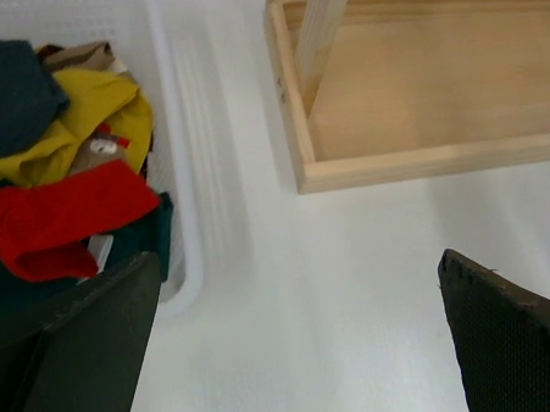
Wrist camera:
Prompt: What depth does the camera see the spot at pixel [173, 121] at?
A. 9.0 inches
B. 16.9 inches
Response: B.

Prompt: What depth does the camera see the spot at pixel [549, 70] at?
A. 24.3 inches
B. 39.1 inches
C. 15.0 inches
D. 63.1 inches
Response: A.

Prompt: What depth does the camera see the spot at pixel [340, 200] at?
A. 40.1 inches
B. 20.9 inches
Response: B.

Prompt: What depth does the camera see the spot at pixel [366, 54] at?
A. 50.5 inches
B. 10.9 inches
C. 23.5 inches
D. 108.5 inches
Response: C.

